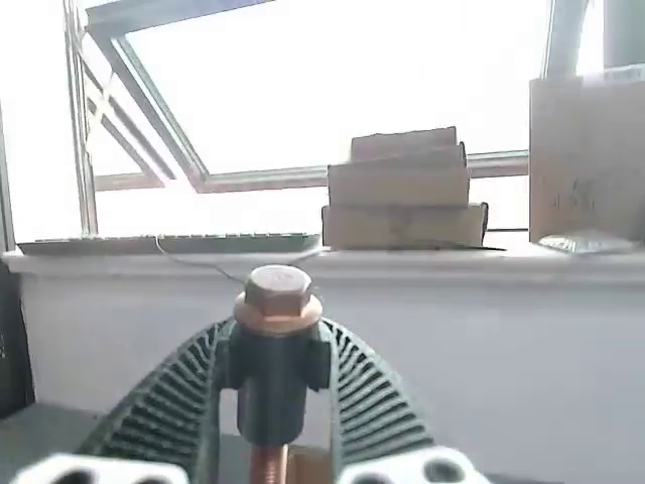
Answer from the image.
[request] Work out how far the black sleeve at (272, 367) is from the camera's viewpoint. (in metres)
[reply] approx. 0.113 m
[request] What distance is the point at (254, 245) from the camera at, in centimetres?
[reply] approx. 56.2 cm
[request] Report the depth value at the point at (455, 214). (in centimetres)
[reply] approx. 49.9 cm
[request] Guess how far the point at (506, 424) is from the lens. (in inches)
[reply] approx. 20.1 in
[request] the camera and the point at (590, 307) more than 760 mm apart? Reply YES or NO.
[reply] NO
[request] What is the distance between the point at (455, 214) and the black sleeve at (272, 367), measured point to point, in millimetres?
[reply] approx. 419 mm
